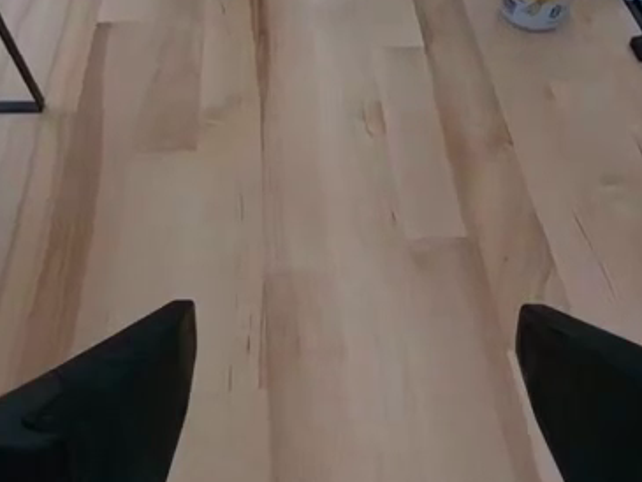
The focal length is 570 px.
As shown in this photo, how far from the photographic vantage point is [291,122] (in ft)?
1.388

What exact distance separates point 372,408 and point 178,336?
23.8 cm

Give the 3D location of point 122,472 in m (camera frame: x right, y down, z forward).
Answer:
(-0.026, 0.030, 0.073)

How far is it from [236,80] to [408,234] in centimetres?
19.0

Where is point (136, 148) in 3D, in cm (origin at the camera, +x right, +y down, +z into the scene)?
(-13.2, -6.6, 40.6)

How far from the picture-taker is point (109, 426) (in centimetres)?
6.9

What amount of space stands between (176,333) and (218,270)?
0.268 metres

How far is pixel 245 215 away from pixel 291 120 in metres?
0.091

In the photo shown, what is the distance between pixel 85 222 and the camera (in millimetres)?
371

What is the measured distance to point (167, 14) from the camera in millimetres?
490

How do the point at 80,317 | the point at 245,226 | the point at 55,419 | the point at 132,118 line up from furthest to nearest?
1. the point at 132,118
2. the point at 245,226
3. the point at 80,317
4. the point at 55,419

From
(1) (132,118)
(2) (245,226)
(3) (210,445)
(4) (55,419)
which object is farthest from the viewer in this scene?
(1) (132,118)

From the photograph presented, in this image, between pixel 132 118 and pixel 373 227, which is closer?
pixel 373 227

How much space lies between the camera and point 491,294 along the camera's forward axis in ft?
1.145

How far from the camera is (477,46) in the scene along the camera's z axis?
47.6 cm

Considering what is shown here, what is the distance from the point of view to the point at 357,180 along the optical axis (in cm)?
39.5

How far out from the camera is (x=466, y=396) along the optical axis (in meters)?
0.314

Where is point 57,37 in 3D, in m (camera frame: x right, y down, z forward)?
(-0.220, -0.170, 0.471)

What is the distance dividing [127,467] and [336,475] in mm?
236

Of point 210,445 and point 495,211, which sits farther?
point 495,211

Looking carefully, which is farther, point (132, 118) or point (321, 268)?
point (132, 118)

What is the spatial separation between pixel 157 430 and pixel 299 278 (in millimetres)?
269

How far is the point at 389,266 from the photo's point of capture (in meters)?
0.358
